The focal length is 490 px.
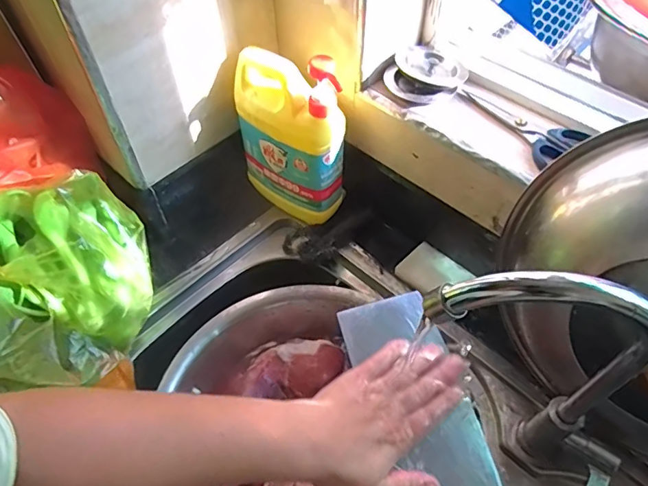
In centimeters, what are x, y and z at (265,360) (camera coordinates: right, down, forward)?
(-7.7, 15.6, 65.1)

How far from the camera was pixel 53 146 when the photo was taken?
60.3 cm

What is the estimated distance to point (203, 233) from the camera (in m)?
0.731

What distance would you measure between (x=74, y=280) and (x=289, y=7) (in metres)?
0.424

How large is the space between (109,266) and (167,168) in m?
0.176

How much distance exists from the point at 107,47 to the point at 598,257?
0.513 metres

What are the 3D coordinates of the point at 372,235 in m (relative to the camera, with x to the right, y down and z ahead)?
(0.092, -0.015, 0.932)

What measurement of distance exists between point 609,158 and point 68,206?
543 mm

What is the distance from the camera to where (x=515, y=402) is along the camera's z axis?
0.553m

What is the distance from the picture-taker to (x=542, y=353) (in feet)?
1.648

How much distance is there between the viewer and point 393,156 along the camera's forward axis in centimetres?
61.6

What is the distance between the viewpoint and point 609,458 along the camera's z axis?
45.9 cm

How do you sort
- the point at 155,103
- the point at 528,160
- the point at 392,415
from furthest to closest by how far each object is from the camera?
the point at 155,103 → the point at 528,160 → the point at 392,415

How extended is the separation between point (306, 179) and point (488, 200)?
22.6 cm

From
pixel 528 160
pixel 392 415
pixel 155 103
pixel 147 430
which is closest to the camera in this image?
pixel 147 430

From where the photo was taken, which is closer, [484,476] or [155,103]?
[484,476]

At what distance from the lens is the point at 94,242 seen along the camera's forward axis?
20.61 inches

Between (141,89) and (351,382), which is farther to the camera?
(141,89)

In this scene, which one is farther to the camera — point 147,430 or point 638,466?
point 638,466

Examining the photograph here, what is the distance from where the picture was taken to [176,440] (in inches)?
12.44

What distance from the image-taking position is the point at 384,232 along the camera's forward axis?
92.9 centimetres

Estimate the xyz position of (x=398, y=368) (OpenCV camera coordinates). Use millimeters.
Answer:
(64, 109, 423)

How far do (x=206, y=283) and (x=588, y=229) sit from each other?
467 mm
